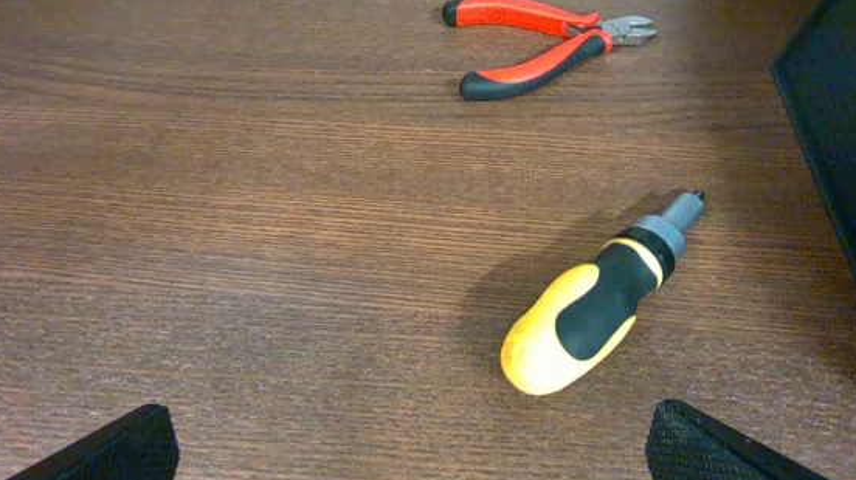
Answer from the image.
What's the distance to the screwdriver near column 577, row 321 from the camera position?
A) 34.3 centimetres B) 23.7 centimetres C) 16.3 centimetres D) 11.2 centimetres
C)
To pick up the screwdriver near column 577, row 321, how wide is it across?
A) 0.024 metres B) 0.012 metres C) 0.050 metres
A)
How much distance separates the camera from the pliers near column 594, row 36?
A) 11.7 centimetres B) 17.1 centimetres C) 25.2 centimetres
C)
